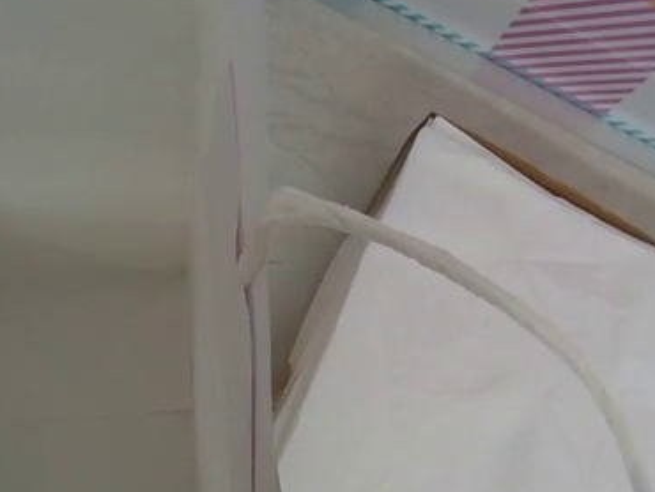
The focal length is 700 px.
pixel 634,52 z distance from camera (cm) = 40.3
camera range to pixel 517,30 (cm) = 42.6
camera range to pixel 108,407 (cm) = 32.9
direct distance pixel 634,52–pixel 556,2 (cm) = 5.5
pixel 315,324 depth (cm) = 31.5
more distant of pixel 556,2 / pixel 36,305 = pixel 556,2
pixel 20,280 distance from pixel 36,305 (cm) = 1.4
distance camera to pixel 20,280 (cm) = 33.7
